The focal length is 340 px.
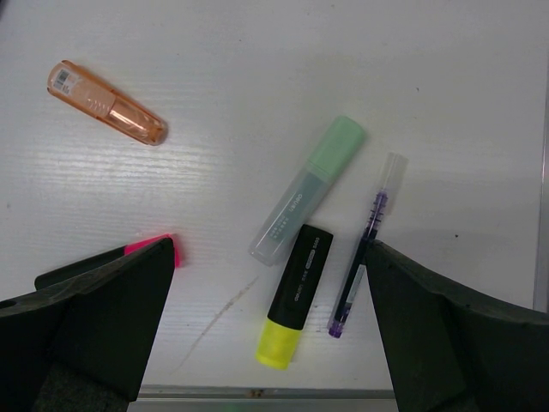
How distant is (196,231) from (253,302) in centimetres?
6.8

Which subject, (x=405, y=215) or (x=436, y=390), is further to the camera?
(x=405, y=215)

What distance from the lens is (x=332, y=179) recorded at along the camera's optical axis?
0.235 metres

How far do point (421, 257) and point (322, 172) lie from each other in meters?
0.101

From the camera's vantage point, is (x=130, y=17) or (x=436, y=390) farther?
(x=130, y=17)

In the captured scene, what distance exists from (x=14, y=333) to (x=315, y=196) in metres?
0.191

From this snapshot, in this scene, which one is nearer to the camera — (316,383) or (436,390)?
(436,390)

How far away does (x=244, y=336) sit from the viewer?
0.255 meters

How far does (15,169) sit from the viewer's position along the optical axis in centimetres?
24.7

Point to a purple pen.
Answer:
[361, 248]

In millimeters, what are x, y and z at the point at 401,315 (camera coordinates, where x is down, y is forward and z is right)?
(35, 105, 38)

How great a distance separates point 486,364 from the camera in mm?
62

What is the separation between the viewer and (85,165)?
247 millimetres

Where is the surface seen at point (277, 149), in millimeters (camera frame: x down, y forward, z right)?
(-39, 247, -3)

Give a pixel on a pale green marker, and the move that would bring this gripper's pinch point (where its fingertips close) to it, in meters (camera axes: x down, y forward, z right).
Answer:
(308, 189), offset (-0.029, 0.085, 0.024)

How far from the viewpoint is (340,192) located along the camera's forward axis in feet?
0.815

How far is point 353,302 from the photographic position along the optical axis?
0.253 m

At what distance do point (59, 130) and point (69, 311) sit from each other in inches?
8.60

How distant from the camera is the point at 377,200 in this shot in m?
0.245
